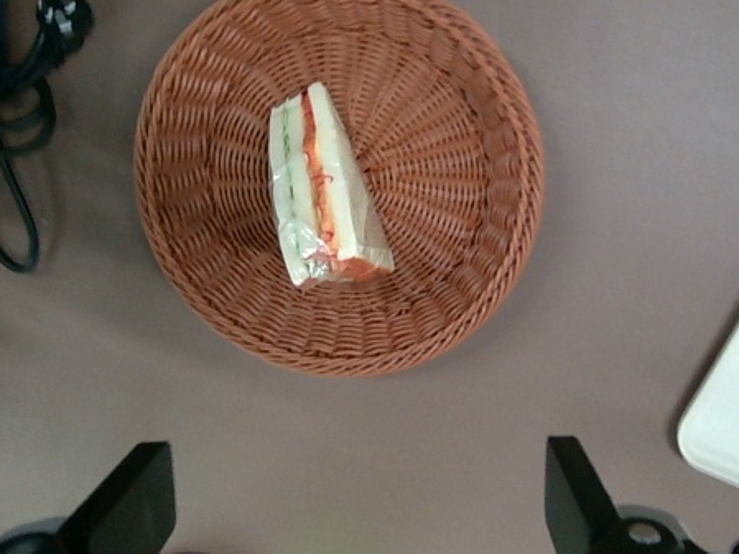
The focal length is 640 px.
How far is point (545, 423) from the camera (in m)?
0.548
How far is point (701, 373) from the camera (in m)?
0.531
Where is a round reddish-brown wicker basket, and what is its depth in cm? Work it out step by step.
Pixel: (432, 104)
Opposite edges: (137, 172), (542, 172)
Span in pixels = 542 − 137 = 405 px
True span ≈ 28.9 cm
Depth = focal length × true span / span in pixels = 640 × 28.9 / 405 = 45.7 cm
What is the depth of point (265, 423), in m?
0.562
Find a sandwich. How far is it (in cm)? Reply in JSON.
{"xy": [329, 229], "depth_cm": 39.7}
